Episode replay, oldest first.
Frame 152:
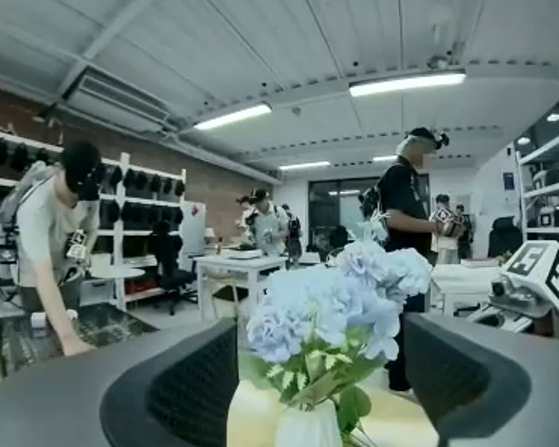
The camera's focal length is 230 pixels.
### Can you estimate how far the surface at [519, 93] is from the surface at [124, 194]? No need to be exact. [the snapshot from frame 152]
roughly 5.4 m

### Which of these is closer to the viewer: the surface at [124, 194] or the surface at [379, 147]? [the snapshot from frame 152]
the surface at [124, 194]

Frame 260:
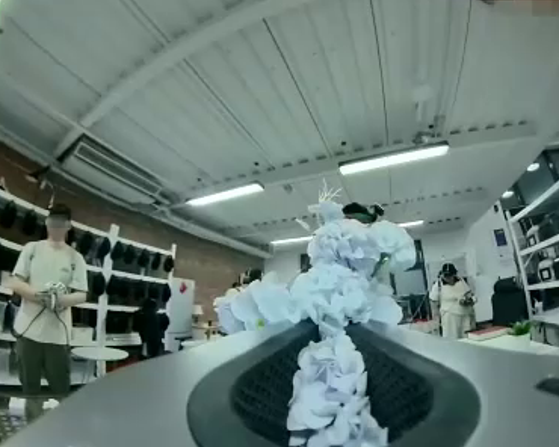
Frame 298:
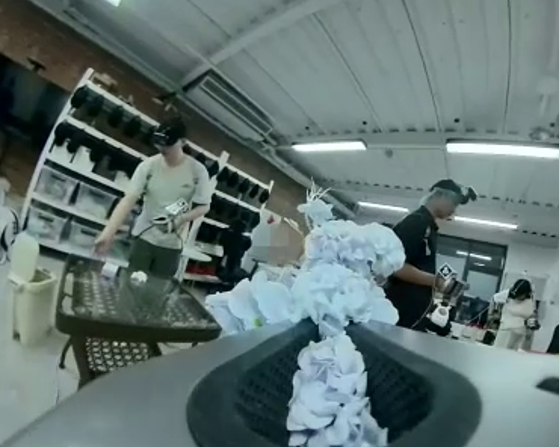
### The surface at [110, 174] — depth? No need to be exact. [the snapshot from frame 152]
roughly 2.6 m

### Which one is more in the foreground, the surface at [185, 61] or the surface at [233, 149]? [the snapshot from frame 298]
the surface at [185, 61]

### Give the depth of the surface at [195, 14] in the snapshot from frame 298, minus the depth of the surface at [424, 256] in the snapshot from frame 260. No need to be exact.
-2.8 m

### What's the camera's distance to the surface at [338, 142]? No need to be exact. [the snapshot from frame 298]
roughly 2.8 m

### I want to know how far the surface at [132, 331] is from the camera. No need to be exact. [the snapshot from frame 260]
roughly 2.7 m

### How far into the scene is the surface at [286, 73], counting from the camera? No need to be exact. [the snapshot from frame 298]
roughly 2.4 m

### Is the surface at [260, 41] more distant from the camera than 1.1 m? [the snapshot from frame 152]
yes

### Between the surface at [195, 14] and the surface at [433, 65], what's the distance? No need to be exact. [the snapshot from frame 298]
roughly 2.4 m

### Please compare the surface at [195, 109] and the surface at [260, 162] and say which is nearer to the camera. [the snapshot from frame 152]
the surface at [195, 109]

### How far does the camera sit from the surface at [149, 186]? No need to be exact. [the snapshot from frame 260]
roughly 3.2 m

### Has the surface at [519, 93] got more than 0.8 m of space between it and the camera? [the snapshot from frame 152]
yes

